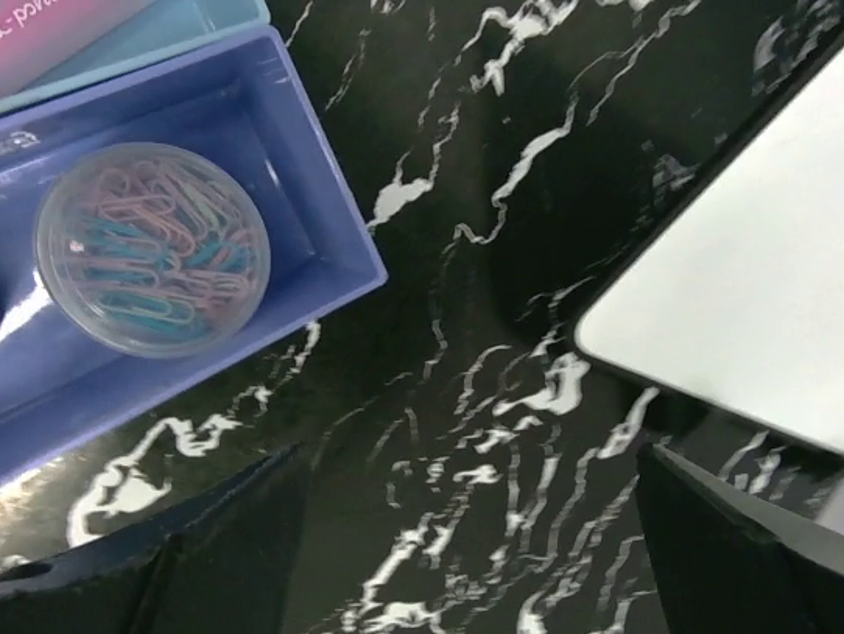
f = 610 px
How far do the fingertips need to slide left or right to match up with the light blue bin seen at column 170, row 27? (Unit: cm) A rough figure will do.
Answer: left 10
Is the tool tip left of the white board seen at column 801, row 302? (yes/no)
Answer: yes
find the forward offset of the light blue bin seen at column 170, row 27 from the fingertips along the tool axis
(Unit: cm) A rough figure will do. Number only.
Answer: 14
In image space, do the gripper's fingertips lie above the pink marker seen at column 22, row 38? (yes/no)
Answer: no
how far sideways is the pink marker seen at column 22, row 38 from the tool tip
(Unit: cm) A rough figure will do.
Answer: left 13
